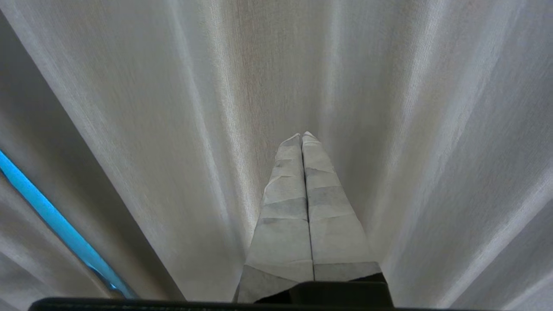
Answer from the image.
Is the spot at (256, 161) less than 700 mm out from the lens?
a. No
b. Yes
b
